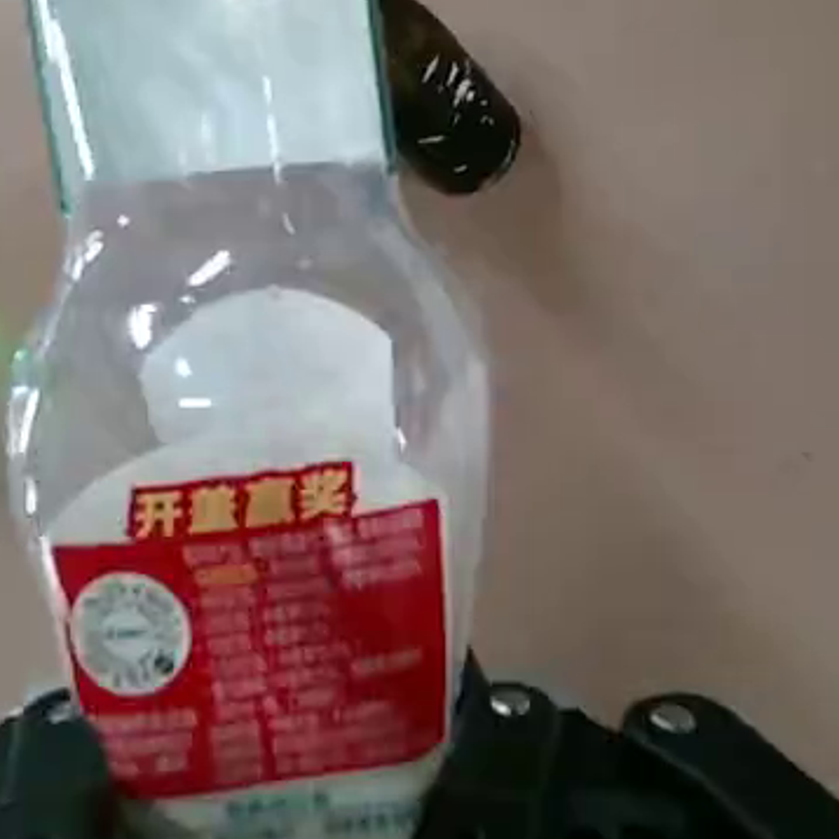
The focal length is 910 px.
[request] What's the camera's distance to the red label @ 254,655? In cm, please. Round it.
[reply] 9cm
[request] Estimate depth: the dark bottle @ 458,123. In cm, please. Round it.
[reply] 62cm
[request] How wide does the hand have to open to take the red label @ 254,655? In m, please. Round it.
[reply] 0.04m
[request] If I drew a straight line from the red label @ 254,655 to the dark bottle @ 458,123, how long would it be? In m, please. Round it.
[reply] 0.55m
